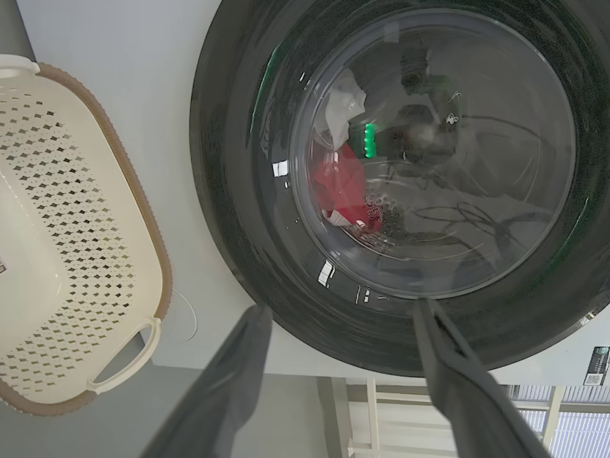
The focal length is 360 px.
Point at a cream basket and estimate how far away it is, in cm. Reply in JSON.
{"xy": [28, 265], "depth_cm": 38.5}
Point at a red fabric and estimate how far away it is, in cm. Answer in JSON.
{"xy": [338, 173], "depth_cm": 43.7}
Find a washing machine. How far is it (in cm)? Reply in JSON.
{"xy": [550, 193], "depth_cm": 36.6}
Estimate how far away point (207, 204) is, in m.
0.370
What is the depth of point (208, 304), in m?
0.484
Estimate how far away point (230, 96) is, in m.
0.324
